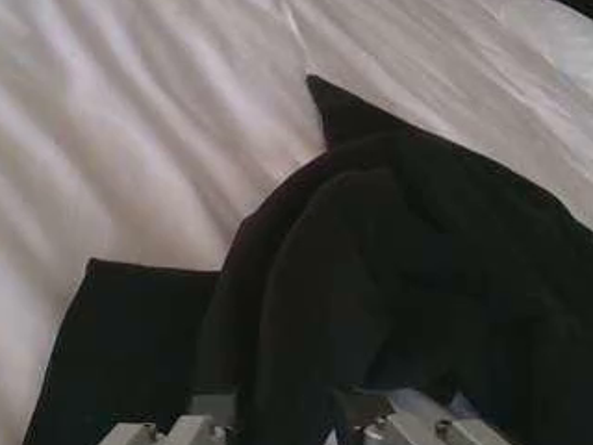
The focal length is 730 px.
Operator: For this photo, is the spot at (60, 127) or the spot at (167, 52) closer to the camera?
Robot: The spot at (60, 127)
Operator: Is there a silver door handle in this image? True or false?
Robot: False
Operator: Point to the shirt, then give the depth in centimetres. If it isn't there, say null.
Robot: (488, 290), 37cm
